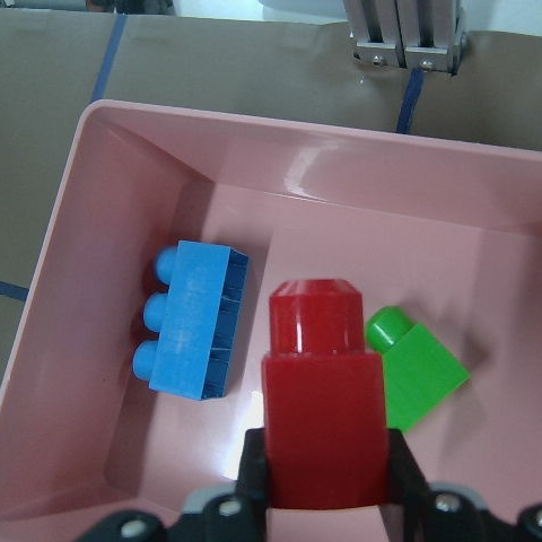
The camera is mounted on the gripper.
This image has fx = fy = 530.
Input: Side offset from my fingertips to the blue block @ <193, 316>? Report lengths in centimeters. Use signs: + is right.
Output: -6.9
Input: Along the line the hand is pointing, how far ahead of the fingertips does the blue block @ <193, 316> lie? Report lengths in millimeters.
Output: 171
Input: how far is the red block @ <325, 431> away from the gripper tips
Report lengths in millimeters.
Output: 26
